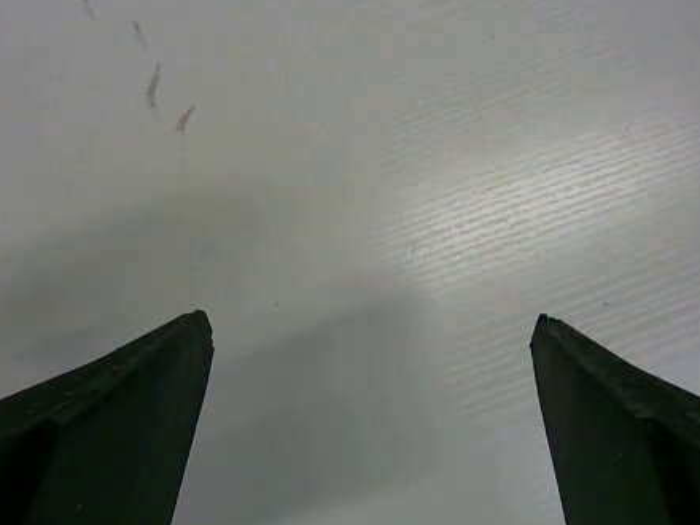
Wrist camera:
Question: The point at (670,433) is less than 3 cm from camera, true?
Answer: No

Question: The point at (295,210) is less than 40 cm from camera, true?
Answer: Yes

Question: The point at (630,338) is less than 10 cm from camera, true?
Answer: No

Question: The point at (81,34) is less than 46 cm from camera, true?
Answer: Yes

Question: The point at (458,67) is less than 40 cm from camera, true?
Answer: Yes

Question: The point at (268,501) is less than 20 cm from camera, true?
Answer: No

